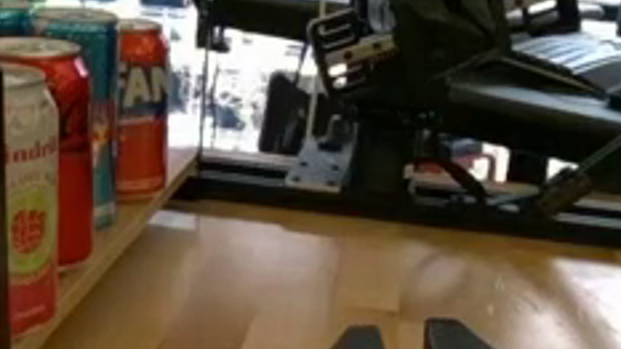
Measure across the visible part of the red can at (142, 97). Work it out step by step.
Actual span ≈ 12.3 cm
Opposite edges: (142, 19), (142, 198)
Span in pixels = 198 - 19 = 179 px
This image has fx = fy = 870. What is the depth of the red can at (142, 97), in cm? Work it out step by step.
Depth = focal length · actual span / span in pixels = 870 · 12.3 / 179 = 59.8 cm
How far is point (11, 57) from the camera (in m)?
0.407
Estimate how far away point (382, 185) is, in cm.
76.5
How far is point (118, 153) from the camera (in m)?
0.580
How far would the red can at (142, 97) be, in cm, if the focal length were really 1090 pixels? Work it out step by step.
Depth = focal length · actual span / span in pixels = 1090 · 12.3 / 179 = 74.9 cm
